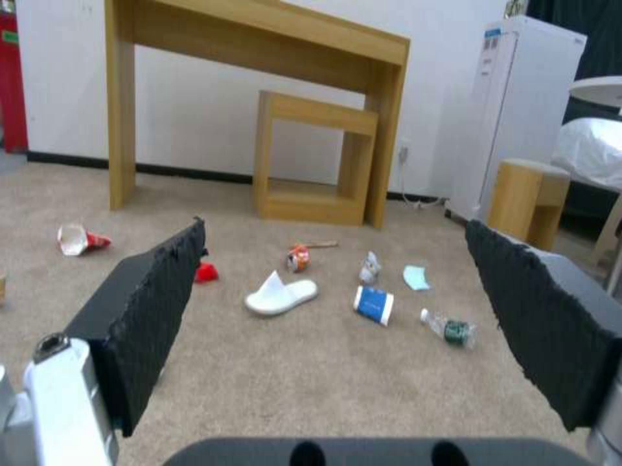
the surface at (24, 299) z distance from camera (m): 0.80
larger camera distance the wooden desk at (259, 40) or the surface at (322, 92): surface at (322, 92)
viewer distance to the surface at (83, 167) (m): 1.81
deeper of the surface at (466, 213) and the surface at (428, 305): surface at (466, 213)
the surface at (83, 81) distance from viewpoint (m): 1.75
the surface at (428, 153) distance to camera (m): 2.50
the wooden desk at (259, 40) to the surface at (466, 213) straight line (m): 1.58
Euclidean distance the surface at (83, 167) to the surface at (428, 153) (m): 2.40
